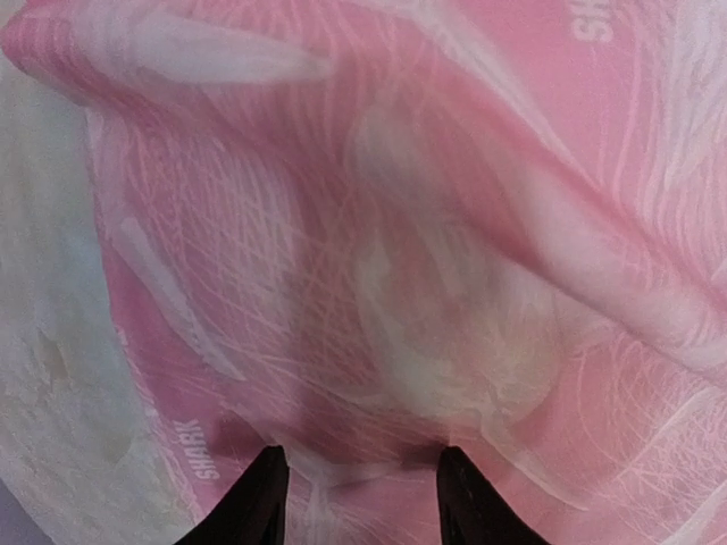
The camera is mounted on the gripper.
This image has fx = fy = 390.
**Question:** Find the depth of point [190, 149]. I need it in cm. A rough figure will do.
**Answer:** 8

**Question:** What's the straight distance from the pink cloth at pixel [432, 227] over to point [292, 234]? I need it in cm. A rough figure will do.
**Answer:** 3

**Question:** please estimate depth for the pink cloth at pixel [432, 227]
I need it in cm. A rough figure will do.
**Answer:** 8

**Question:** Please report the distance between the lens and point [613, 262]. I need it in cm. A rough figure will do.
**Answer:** 7

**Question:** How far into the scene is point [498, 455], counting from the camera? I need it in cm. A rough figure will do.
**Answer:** 9

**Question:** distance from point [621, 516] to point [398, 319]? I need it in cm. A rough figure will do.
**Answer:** 12

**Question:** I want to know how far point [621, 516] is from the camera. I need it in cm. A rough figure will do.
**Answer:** 10

